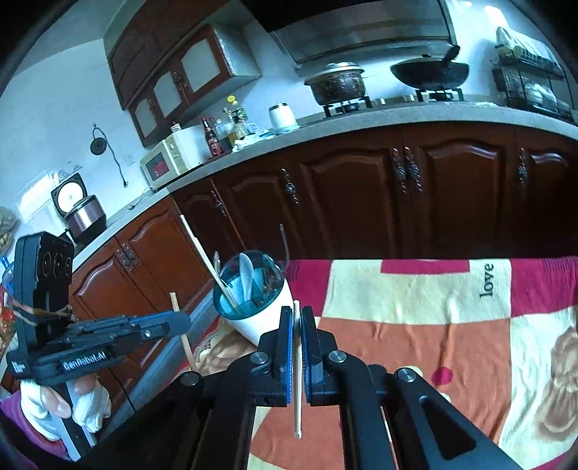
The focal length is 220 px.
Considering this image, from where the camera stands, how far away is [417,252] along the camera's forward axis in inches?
29.45

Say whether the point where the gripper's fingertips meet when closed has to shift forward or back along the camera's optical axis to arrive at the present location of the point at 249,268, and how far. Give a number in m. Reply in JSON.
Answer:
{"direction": "forward", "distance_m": 0.223}

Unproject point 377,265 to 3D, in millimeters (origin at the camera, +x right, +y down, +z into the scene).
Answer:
(152, 15, 371)

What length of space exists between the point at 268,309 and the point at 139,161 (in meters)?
1.82

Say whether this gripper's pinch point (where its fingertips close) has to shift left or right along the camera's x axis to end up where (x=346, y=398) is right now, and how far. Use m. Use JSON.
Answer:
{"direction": "right", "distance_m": 0.016}

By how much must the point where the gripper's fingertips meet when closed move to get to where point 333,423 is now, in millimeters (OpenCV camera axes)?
(55, 183, 102)

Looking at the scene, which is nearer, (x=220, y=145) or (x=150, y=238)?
(x=150, y=238)

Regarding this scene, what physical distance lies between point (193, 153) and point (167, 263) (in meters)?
0.72

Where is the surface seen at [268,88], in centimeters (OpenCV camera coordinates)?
(-14.0, -102.2, 106.1)

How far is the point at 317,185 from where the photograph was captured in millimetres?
764

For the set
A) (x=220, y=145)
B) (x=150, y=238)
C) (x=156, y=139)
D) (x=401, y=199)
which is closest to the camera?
(x=401, y=199)

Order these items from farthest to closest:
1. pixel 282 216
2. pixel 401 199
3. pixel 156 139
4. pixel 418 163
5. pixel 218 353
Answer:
1. pixel 156 139
2. pixel 282 216
3. pixel 401 199
4. pixel 418 163
5. pixel 218 353

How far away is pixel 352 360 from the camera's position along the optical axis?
0.251ft

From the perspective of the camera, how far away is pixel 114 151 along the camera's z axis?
1.17 m

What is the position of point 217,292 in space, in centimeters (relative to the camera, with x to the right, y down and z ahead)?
(-12.2, 5.9, 35.1)

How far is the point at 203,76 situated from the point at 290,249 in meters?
1.10

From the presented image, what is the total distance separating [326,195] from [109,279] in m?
1.10

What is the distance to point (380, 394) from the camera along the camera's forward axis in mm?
63

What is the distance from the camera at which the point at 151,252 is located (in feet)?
3.50

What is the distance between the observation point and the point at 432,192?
587mm

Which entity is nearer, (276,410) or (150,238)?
(276,410)

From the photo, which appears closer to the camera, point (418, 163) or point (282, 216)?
point (418, 163)

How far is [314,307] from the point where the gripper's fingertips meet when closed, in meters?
0.29

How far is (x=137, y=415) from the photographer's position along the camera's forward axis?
0.144 ft

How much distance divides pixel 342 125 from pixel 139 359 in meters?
1.47

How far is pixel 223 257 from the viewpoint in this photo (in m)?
1.32

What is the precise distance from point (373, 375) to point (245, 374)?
0.05 m
